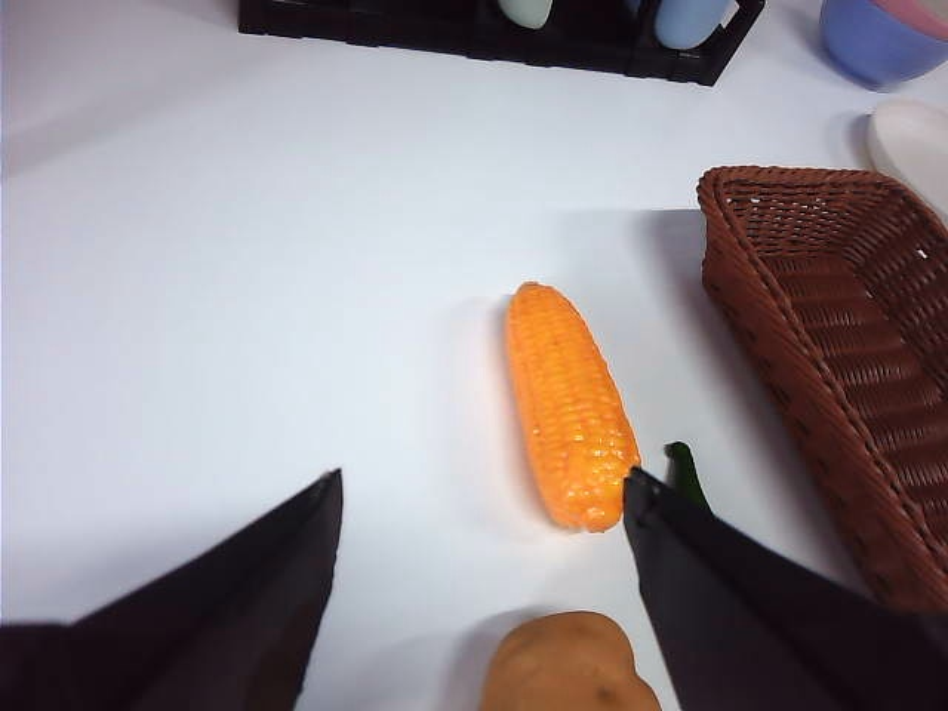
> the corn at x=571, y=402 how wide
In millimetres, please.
51 millimetres.
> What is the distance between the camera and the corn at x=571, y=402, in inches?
12 inches.
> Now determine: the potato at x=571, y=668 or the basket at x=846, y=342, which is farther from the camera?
The basket.
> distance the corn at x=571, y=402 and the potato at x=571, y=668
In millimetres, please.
113 millimetres.
